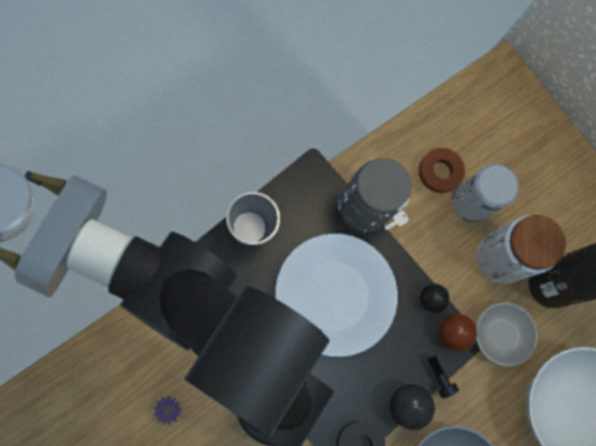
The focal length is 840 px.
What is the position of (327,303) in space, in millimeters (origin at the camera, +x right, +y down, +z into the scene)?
(45, 125, 1305)

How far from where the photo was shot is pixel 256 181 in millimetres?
2198

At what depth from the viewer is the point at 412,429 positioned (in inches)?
48.93

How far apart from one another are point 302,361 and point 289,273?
22.54 inches

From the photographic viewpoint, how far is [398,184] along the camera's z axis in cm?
121.0

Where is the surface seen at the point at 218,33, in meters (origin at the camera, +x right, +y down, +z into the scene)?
(-0.215, -0.513, 2.267)

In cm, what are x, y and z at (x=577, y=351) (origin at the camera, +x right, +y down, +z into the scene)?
(41.6, 19.1, 128.1)

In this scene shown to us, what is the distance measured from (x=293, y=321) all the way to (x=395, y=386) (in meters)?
0.622

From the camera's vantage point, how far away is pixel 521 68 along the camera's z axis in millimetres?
1432

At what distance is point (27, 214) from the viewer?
0.917m

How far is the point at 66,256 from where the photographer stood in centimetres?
90.8

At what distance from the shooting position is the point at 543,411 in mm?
1316

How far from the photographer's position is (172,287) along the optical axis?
86.9 centimetres

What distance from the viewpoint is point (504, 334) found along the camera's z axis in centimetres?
133.1

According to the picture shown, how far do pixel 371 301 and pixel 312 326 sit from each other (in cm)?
59.8

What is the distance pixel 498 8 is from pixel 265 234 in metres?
1.396
